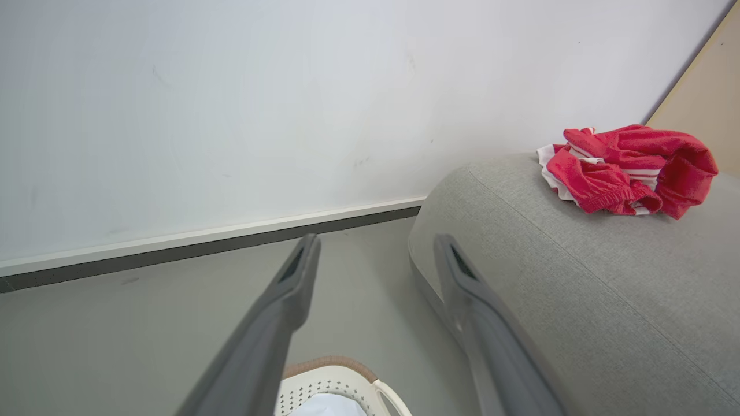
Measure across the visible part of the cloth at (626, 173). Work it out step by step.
Physical size ~ 13.0 cm
Endpoints: (624, 214), (630, 125)
Apparent size = sqrt((630 - 624)**2 + (214 - 125)**2) = 89 px
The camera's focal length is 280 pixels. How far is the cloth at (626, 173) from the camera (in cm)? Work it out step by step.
Depth = focal length * physical size / apparent size = 280 * 13.0 / 89 = 40.9 cm
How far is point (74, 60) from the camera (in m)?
0.340
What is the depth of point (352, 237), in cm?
76.9
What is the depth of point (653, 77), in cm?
102.9
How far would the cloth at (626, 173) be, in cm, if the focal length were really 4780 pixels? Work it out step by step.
Depth = focal length * physical size / apparent size = 4780 * 13.0 / 89 = 698.2 cm
